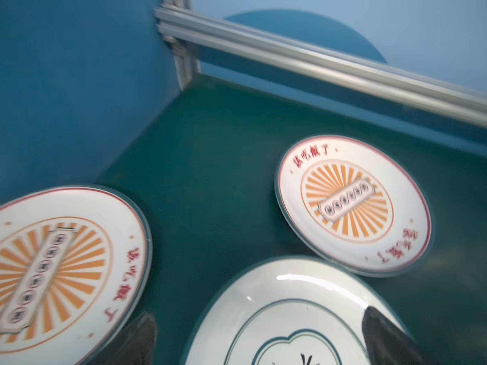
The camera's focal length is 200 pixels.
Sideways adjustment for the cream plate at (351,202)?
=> 4.9 in to the right
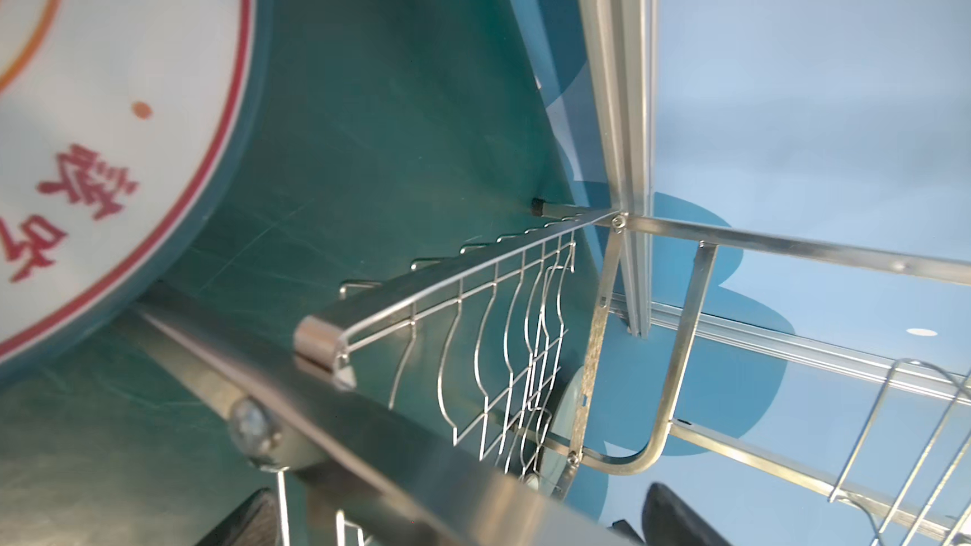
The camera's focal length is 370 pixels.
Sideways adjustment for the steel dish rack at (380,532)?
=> 0.6 in to the left
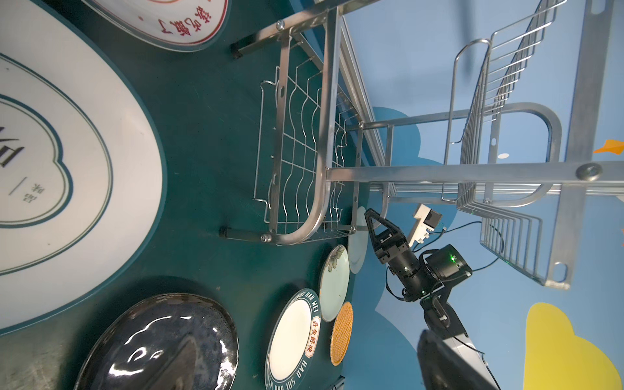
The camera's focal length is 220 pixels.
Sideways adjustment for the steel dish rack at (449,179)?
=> 4.9 in to the right
